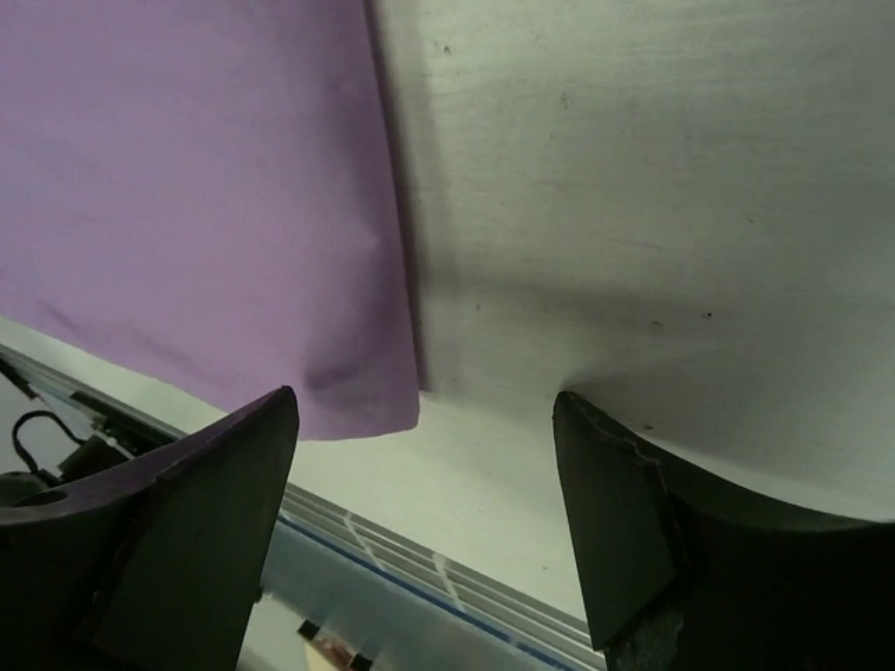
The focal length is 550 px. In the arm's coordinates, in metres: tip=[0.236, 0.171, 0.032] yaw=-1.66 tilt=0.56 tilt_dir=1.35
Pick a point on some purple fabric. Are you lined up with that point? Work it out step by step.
Purple fabric: at (200, 220)
Where the gripper would land: (461, 360)
Error right in the image ~ -0.088 m
Error up in the image ~ 0.022 m
Image right, in the arm's axes = (cos(yaw), sin(yaw)) = (cos(-1.66), sin(-1.66)) = (-0.089, -0.996)
Image up, in the arm's axes = (-sin(yaw), cos(yaw)) = (0.996, -0.089)
Move = error right * image right + error up * image up = -0.088 * (-0.089, -0.996) + 0.022 * (0.996, -0.089) = (0.030, 0.086) m
Goal = tip + move = (0.236, 0.171) + (0.030, 0.086) = (0.266, 0.257) m
Length of the move = sqrt(0.030**2 + 0.086**2) = 0.091 m
Lined up (within 0.02 m)? 0.091 >= 0.02, so no
